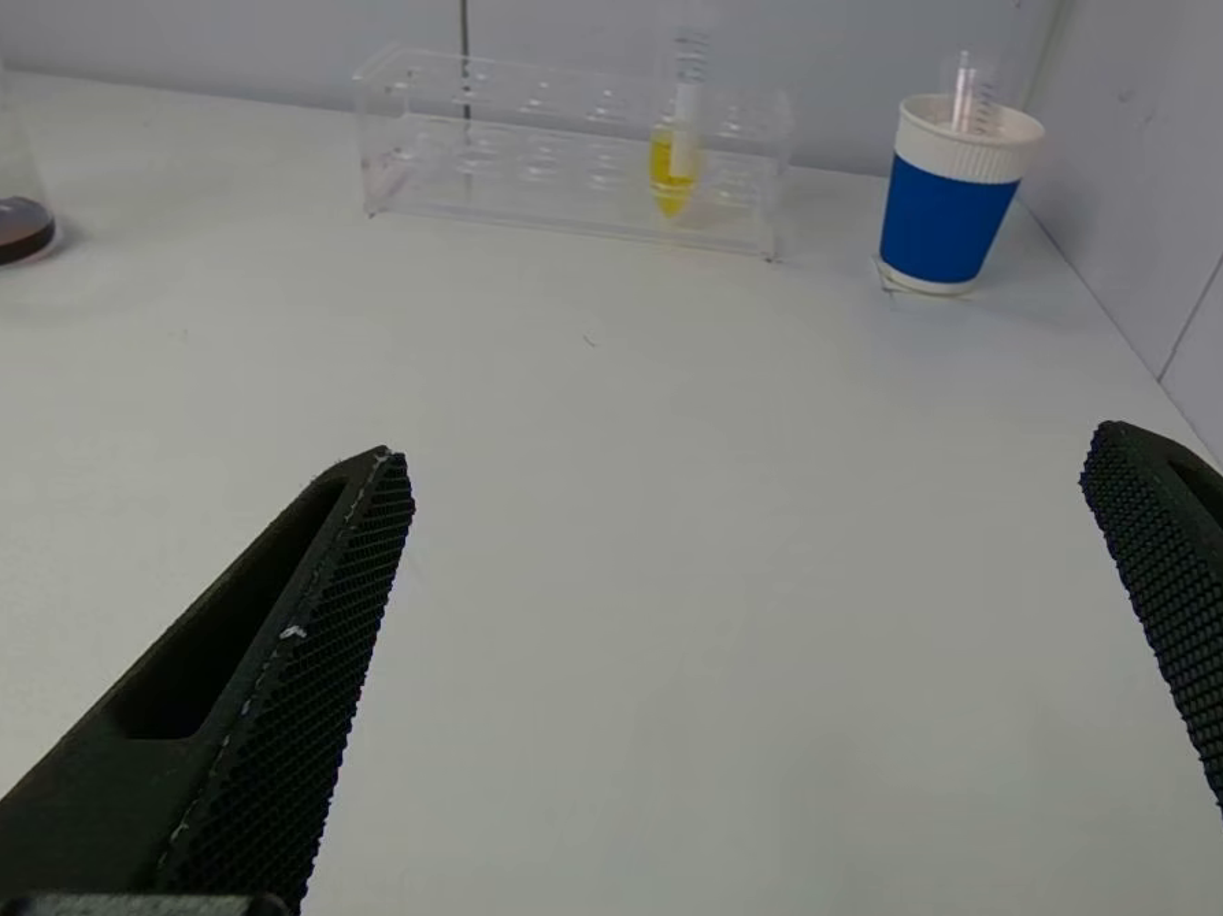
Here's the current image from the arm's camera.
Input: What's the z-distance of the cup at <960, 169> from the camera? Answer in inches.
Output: That's 18.0 in.
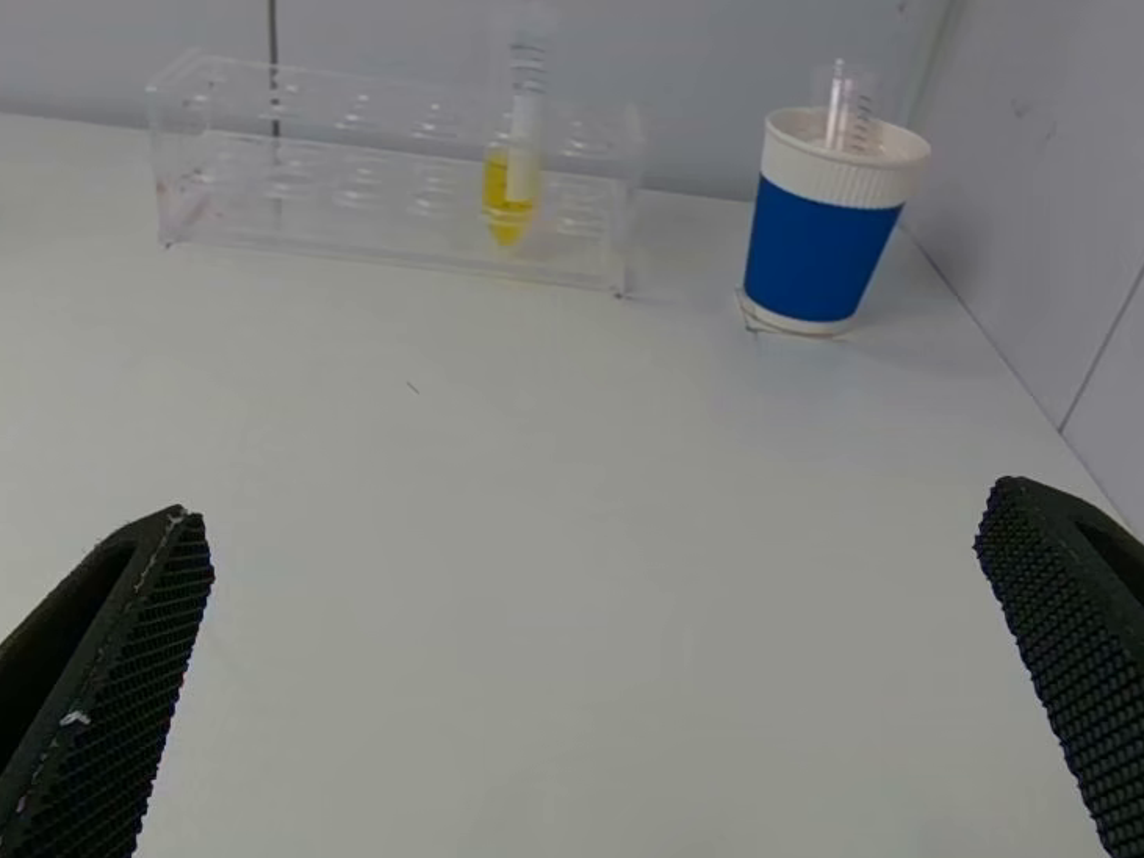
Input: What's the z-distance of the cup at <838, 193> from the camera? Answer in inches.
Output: That's 18.1 in.
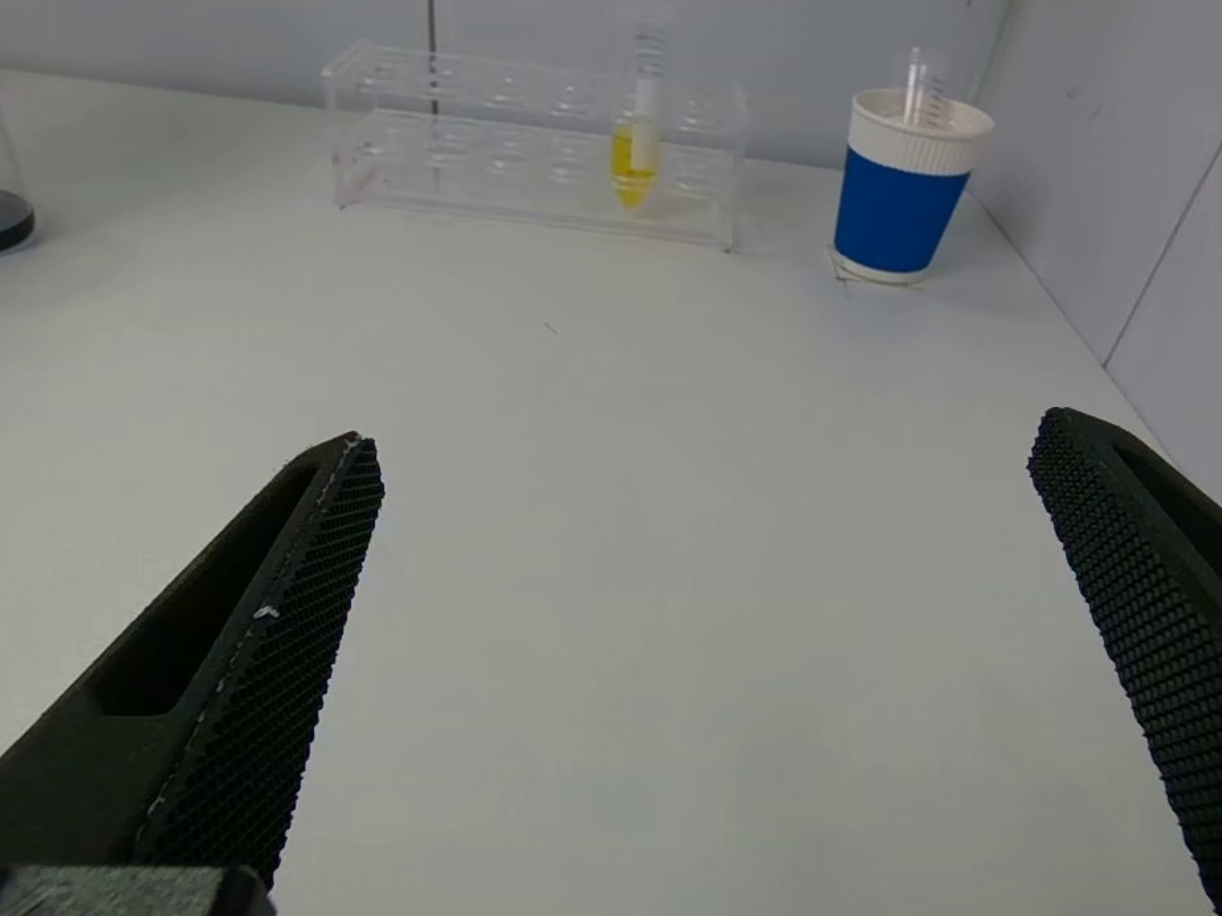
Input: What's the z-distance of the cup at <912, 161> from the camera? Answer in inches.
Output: That's 17.9 in.
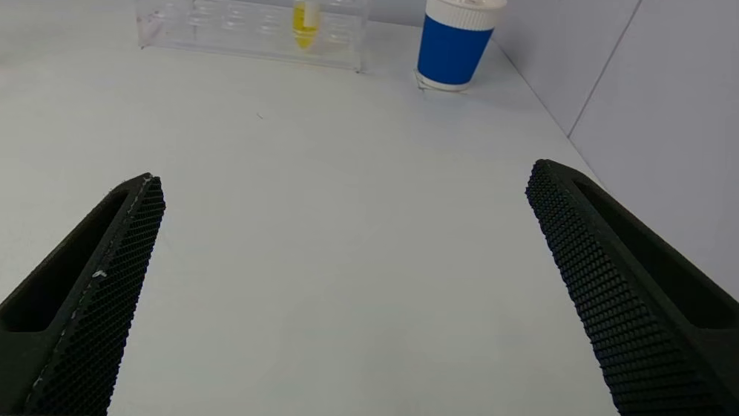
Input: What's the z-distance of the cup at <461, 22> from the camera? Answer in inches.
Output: That's 18.0 in.
